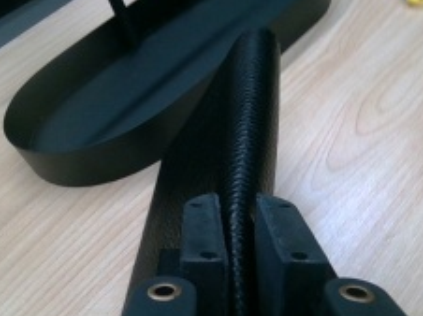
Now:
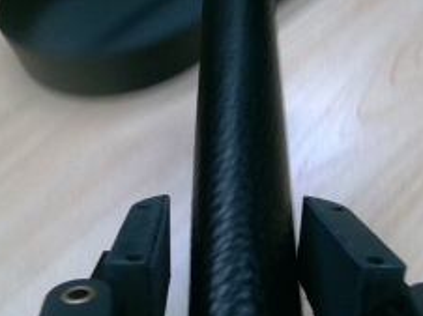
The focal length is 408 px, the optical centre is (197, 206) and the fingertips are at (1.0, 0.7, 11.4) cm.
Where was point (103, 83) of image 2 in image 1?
[100, 172]
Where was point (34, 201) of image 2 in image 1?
[37, 284]
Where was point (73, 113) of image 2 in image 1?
[74, 201]
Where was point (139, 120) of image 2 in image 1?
[130, 200]
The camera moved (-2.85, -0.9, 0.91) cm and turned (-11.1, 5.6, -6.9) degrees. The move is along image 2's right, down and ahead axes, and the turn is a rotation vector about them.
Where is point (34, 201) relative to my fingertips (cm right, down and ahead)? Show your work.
Match in image 1: (37, 284)
Lens distortion: small
With the camera's turn undone = (37, 284) rotated by (11.1, -5.6, 6.9) degrees = (-12, 183)
Disparity in x = -12 - 34 = -46 px
Pixels from centre = -12 - 197 = -209 px
Depth = (focal length · move right - pixels from centre · move ahead) / disparity = (408 · (-2.85) - (-209) · 0.91) / (-46) = (-1162.8 - (-190.19)) / (-46) = -972.61 / (-46) = 21.1 cm
Right of the camera = (x - centre x) · depth / focal length = (34 - 197) · 21.1 / 408 = -8.4 cm
Down from the camera = (y - centre y) · depth / focal length = (201 - 206) · 21.1 / 408 = -0.3 cm
From the fingertips = (right, down, depth) - fingertips = (-8.4, -0.3, 21.1) - (1.0, 0.7, 11.4) = (-9.4, -1.0, 9.7) cm
Would the fingertips close on that exact spot? no
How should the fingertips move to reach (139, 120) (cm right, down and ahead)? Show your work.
Match in image 1: (130, 200)
Lens distortion: small
With the camera's turn undone = (130, 200) rotated by (11.1, -5.6, 6.9) degrees = (92, 108)
Disparity in x = 92 - 139 = -47 px
Pixels from centre = 92 - 197 = -105 px
Depth = (focal length · move right - pixels from centre · move ahead) / disparity = (408 · (-2.85) - (-105) · 0.91) / (-47) = (-1162.8 - (-95.55)) / (-47) = -1067.25 / (-47) = 22.7 cm
Right of the camera = (x - centre x) · depth / focal length = (139 - 197) · 22.7 / 408 = -3.2 cm
Down from the camera = (y - centre y) · depth / focal length = (120 - 206) · 22.7 / 408 = -4.8 cm
From the fingertips = (right, down, depth) - fingertips = (-3.2, -4.8, 22.7) - (1.0, 0.7, 11.4) = (-4.2, -5.5, 11.3) cm
Would the fingertips close on that exact spot? no
